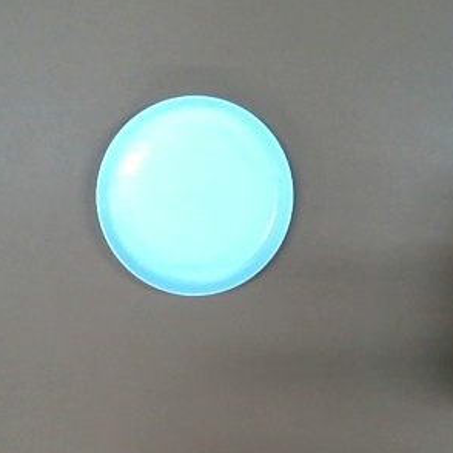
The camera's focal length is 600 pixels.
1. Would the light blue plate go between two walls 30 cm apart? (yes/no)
yes
